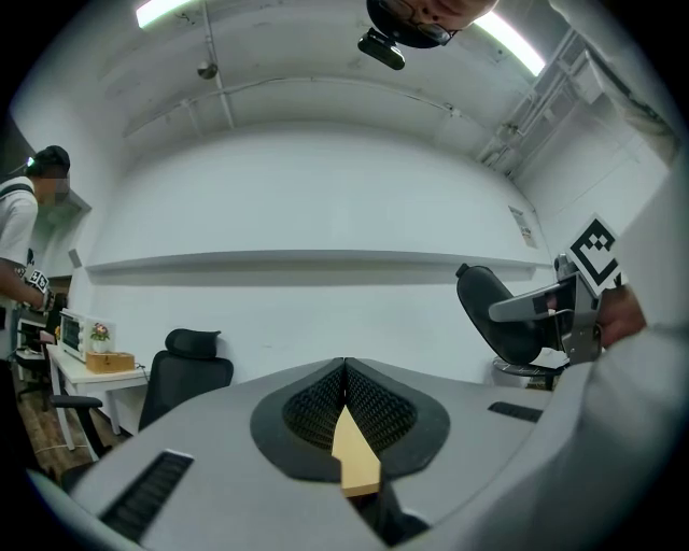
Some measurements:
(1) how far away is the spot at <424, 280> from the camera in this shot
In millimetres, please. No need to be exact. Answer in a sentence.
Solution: The camera sees the spot at <424, 280> at a depth of 1071 millimeters.
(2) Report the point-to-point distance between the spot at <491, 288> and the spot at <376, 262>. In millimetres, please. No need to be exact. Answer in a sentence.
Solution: The straight-line distance between the spot at <491, 288> and the spot at <376, 262> is 882 millimeters.
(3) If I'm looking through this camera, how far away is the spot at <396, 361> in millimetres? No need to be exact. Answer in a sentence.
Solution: The spot at <396, 361> sits 891 millimeters from the camera.
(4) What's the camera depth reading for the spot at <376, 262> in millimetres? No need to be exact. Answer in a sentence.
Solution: The estimated depth of the spot at <376, 262> from the camera is 1063 millimeters.
